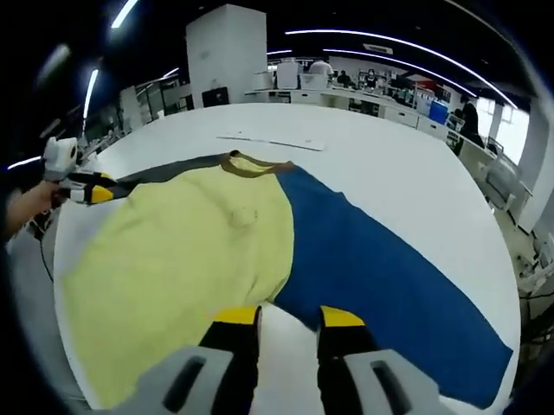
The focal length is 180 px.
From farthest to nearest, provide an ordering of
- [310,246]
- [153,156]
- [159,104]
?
[159,104]
[153,156]
[310,246]

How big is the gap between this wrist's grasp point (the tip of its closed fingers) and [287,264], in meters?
0.032

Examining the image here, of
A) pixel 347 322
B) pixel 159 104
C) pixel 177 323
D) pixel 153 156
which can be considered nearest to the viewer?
pixel 347 322

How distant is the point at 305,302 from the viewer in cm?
13.1

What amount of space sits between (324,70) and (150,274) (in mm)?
4287

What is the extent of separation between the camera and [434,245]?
165mm

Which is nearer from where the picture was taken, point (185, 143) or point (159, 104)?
point (185, 143)

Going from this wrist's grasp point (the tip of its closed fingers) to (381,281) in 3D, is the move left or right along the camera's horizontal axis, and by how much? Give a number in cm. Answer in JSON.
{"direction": "right", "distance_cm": 7.2}

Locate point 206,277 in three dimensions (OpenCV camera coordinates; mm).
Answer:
(-70, 49, 145)

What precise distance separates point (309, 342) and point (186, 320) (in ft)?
0.320

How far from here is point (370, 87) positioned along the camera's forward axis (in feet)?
12.274

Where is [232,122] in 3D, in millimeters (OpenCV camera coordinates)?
(-188, -353, 555)

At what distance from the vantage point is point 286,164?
0.279 metres

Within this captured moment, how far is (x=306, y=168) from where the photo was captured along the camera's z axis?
0.285m

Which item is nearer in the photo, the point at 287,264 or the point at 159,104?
the point at 287,264

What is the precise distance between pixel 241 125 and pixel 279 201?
0.427 meters

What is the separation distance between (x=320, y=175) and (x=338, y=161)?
0.070 m

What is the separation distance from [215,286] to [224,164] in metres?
0.222

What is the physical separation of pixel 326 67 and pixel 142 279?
4345 millimetres

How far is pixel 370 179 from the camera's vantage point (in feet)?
0.865

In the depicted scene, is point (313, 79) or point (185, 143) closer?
point (185, 143)

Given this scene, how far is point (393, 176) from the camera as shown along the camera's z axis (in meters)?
0.273

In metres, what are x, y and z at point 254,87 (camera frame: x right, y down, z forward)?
(-0.428, -1.873, 2.005)

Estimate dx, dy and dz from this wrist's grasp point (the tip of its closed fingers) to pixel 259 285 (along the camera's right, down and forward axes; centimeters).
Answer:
(-3.2, -0.5, 1.2)

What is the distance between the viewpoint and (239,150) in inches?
13.71

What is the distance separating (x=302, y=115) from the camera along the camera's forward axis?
1.938ft

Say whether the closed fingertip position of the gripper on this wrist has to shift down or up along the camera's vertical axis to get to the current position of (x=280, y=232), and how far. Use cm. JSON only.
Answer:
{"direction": "up", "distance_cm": 4.6}
